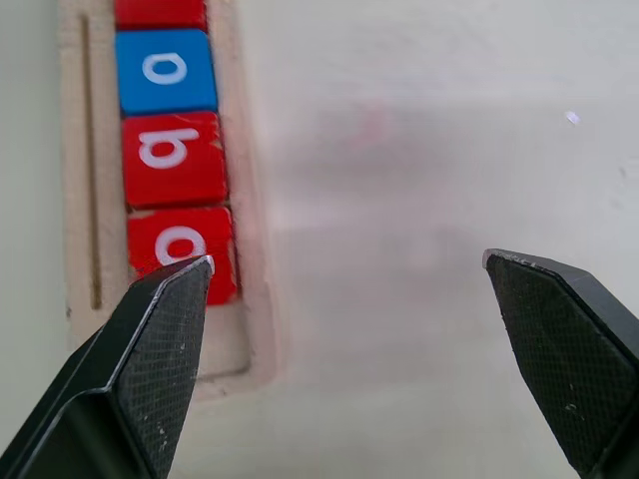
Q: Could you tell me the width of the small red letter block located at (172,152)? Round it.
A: For the small red letter block located at (172,152), the width is 3 centimeters.
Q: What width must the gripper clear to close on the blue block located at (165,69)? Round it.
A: Side to side, the width of the blue block located at (165,69) is about 3 centimeters.
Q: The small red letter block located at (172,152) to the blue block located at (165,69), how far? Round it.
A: Between the small red letter block located at (172,152) and the blue block located at (165,69), the distance is 3 centimeters.
